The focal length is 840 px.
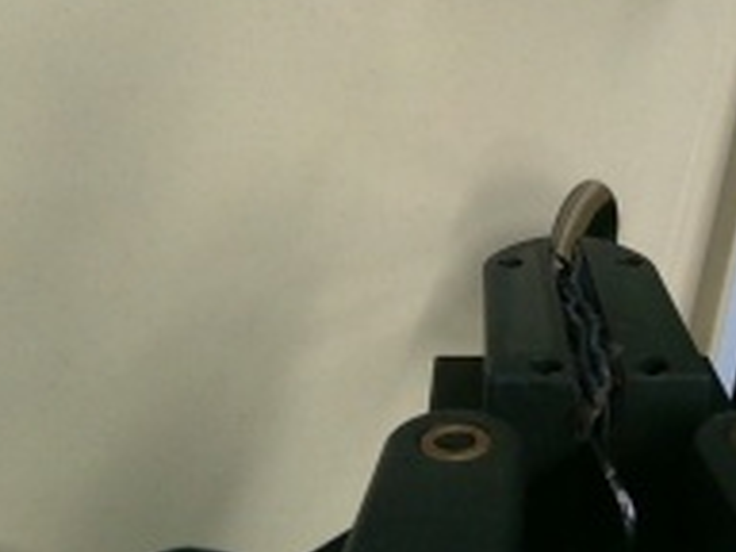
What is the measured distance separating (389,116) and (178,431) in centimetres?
10.6

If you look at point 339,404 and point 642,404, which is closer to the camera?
point 642,404

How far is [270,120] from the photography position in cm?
24.4

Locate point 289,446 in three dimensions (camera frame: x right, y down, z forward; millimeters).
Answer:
(-20, 45, 222)

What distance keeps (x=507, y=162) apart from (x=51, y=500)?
152 mm

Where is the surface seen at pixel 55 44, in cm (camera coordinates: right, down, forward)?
(-8.4, -6.4, 24.2)

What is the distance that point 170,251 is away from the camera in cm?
23.1

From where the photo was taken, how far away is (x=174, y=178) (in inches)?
9.30

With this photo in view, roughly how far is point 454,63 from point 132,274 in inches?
4.42

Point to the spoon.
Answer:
(584, 212)

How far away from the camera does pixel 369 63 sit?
0.826 feet

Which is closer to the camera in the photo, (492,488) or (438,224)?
(492,488)

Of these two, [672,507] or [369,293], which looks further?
[369,293]

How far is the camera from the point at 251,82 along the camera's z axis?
0.807 feet

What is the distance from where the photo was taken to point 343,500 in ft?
0.720

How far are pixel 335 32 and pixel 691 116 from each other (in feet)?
0.383

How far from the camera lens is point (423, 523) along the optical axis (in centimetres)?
6.2

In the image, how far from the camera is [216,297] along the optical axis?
22.9 centimetres
